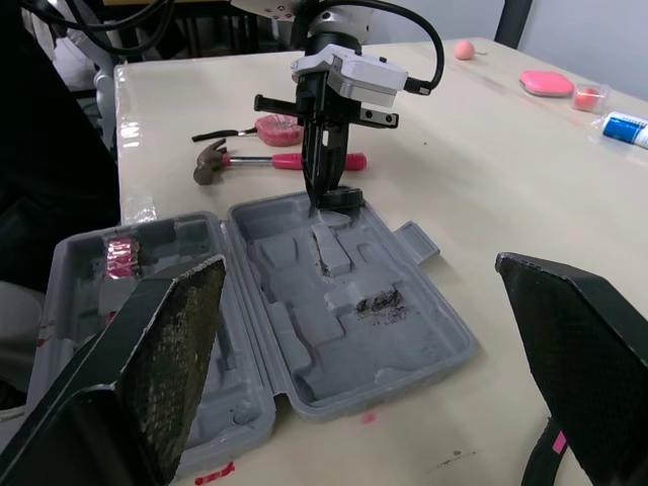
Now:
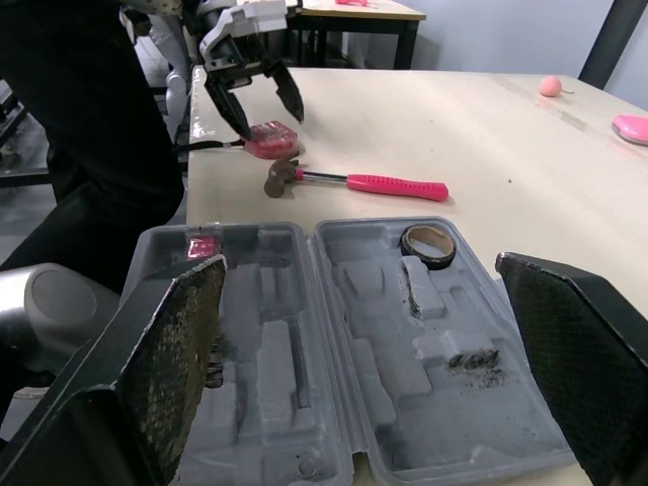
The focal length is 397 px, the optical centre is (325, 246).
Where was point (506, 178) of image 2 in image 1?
[422, 141]
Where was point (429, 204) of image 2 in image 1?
[349, 173]
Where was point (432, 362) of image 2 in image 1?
[343, 311]
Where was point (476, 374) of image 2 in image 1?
[382, 313]
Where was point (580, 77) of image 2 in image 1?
[496, 38]
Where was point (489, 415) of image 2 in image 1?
[391, 346]
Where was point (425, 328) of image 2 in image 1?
[336, 283]
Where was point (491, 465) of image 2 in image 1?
[389, 384]
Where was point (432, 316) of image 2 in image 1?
[341, 272]
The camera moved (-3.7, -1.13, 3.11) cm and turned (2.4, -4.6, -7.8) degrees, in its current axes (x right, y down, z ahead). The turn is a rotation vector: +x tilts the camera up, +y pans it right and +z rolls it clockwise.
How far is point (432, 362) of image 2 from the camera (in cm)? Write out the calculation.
Match in image 1: (343, 311)
Lens distortion: small
Corrected for the turn = (343, 311) rotated by (-2.4, 4.6, 7.8) degrees = (365, 333)
Parallax in x = 365 - 432 = -67 px
Pixels from centre = 365 - 325 = 40 px
Depth = (focal length · move right - pixels from centre · move ahead) / parallax = (397 · (-3.7) - 40 · 3.11) / (-67) = (-1468.9 - 124.4) / (-67) = -1593.3 / (-67) = 23.8 cm
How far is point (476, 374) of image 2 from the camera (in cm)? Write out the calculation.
Match in image 1: (382, 313)
Lens distortion: small
Corrected for the turn = (382, 313) rotated by (-2.4, 4.6, 7.8) degrees = (404, 341)
Parallax in x = 404 - 476 = -72 px
Pixels from centre = 404 - 325 = 79 px
Depth = (focal length · move right - pixels from centre · move ahead) / parallax = (397 · (-3.7) - 79 · 3.11) / (-72) = (-1468.9 - 245.69) / (-72) = -1714.59 / (-72) = 23.8 cm
